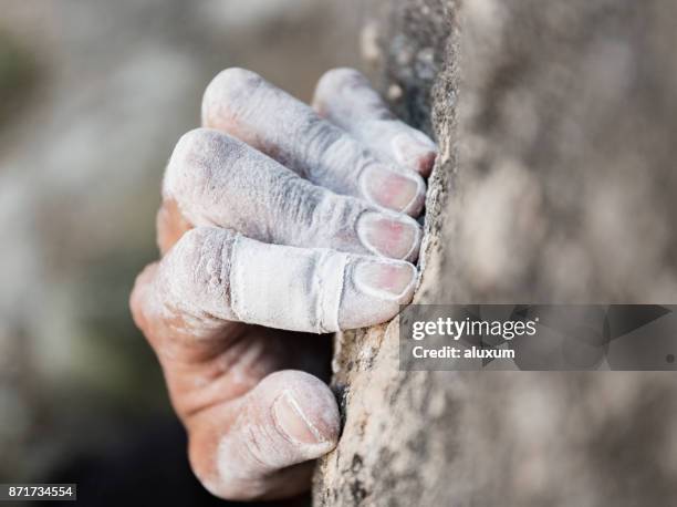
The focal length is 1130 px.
Query: Verify: width of the white athletic tape on finger > 3 centimetres?
Result: no
Query: distance from camera to the white athletic tape on finger? Measure in cm. Leave out the unit.
Result: 25.9
Query: Longest visible extent of the white athletic tape on finger? Measure in cm. Leave out the unit.
Result: 2.6
